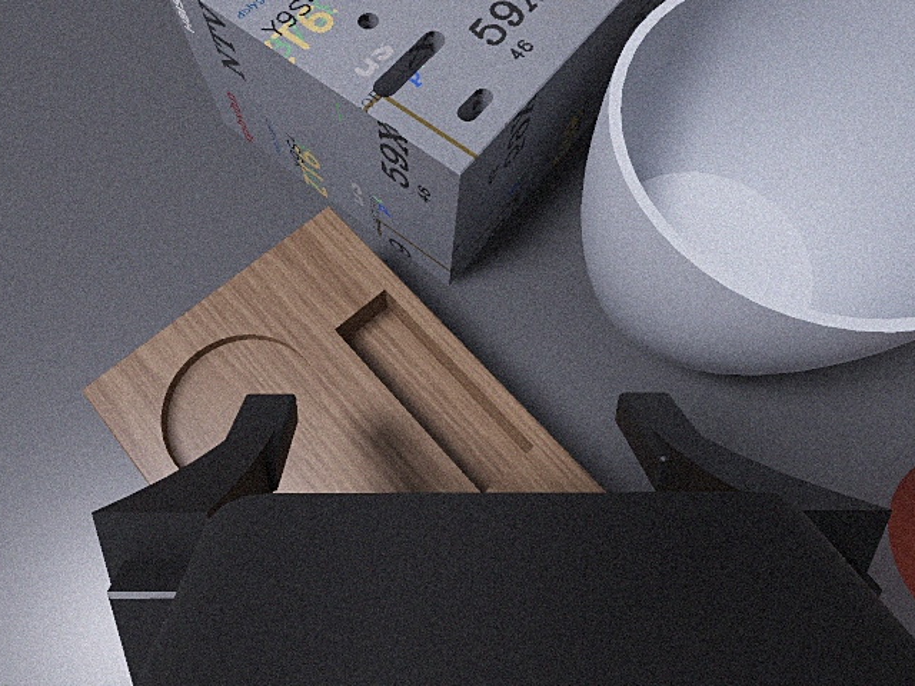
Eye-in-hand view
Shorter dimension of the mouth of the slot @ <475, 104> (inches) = 0.2
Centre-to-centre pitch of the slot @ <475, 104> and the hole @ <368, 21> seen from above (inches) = 1.7
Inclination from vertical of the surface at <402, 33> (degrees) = 90
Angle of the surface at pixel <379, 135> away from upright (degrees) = 0
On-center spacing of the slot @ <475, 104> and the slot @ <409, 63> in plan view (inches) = 0.9
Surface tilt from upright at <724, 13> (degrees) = 2
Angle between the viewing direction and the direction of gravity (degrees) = 20
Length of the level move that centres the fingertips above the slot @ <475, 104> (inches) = 3.5
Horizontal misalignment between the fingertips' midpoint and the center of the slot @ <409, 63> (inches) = 4.0
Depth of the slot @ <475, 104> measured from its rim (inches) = 0.4
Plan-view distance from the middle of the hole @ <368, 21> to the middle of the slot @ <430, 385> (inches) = 4.0
